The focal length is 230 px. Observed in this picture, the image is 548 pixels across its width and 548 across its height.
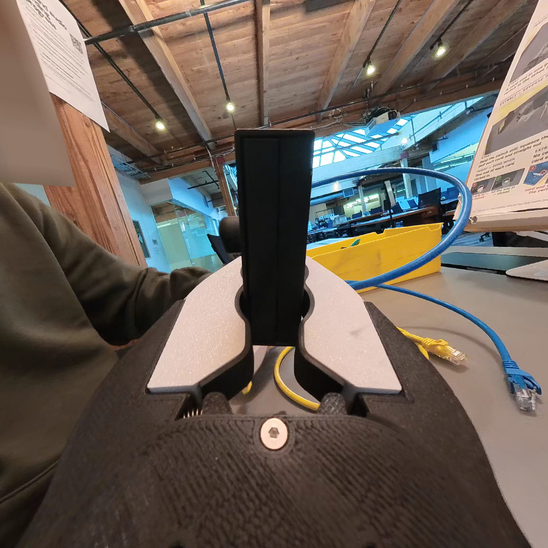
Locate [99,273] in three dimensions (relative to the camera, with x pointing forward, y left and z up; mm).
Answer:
(375, 285, 0)

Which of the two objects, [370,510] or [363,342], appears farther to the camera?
[363,342]

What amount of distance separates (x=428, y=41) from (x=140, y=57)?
14.678 ft

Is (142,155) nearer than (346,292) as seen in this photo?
No

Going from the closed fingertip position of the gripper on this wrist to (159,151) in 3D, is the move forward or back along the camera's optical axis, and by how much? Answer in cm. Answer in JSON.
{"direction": "forward", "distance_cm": 477.9}

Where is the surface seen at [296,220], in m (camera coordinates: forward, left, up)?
(0.077, -0.008, 0.018)

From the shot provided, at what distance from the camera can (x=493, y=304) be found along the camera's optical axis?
1.000 ft

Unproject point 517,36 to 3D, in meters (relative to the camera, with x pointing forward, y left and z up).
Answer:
(4.082, -4.315, 4.214)

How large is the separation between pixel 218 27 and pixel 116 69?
1.34 m

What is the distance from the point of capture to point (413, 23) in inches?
134.98

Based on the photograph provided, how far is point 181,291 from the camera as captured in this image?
15.48 inches

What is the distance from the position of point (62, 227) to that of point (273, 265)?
42.4cm

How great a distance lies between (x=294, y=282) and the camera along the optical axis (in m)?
0.09

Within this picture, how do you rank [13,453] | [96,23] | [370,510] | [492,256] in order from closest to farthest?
[370,510], [13,453], [492,256], [96,23]

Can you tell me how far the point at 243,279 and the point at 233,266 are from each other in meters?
0.03

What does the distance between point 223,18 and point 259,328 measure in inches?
155.07

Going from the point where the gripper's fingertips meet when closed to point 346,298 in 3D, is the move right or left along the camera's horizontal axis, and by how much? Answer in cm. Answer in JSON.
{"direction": "right", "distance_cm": 3.0}

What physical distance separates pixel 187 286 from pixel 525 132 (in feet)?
1.86

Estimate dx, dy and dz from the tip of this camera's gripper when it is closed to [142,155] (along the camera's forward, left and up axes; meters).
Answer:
(4.624, 2.732, 2.446)

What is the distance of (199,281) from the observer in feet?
1.29

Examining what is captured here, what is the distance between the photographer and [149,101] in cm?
356.4

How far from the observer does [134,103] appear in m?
3.53

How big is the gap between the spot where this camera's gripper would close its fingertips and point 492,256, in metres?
0.60

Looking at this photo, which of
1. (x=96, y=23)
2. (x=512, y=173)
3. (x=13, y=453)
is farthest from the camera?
(x=96, y=23)

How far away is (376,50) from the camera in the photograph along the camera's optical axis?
12.400 feet

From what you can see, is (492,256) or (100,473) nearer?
(100,473)

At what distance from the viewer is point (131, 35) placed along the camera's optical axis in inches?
100.56
